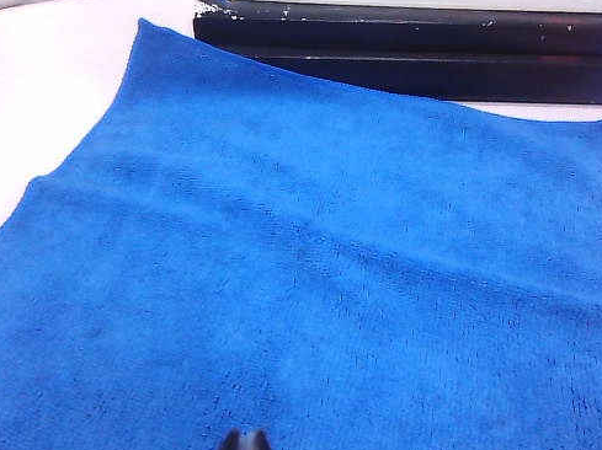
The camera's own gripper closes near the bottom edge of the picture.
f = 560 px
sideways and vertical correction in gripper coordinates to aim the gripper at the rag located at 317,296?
1.5 cm to the right; 7.8 cm down
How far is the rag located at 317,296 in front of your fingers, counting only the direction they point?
13.3 cm
